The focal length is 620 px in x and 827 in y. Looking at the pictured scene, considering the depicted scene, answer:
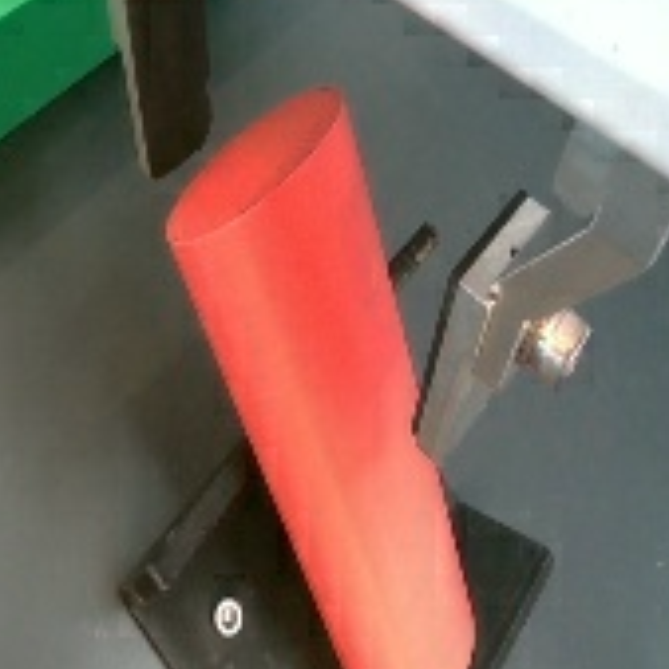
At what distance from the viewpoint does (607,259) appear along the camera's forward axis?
99 mm

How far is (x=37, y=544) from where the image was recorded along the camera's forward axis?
19.7 centimetres

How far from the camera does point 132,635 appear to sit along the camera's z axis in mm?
203

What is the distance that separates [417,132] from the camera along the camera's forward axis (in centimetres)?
31.8

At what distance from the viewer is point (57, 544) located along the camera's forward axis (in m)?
0.199

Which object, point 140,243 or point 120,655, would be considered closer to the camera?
point 120,655

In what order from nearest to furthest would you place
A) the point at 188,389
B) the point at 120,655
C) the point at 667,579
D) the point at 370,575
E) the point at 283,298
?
the point at 283,298, the point at 370,575, the point at 120,655, the point at 188,389, the point at 667,579

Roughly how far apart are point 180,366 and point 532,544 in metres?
0.145

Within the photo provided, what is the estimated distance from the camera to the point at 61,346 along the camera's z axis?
0.217 m

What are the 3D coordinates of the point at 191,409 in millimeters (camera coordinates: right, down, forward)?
(-55, 22, 232)

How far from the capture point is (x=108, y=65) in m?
0.255

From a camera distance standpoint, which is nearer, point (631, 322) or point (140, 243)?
point (140, 243)

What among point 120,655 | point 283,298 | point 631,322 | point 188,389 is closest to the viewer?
point 283,298

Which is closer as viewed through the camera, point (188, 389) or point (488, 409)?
point (188, 389)

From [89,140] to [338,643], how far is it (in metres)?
0.173

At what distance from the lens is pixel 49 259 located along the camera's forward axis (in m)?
0.224

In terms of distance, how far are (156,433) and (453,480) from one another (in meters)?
0.130

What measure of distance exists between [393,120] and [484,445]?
0.126 m

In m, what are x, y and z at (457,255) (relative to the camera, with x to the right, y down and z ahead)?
(0.058, -0.028, 0.308)

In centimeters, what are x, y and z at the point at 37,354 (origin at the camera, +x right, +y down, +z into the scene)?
(-10.7, 0.5, 21.3)

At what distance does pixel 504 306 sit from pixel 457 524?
16.0 cm

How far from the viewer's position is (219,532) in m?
0.217

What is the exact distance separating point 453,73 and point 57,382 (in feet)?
0.772
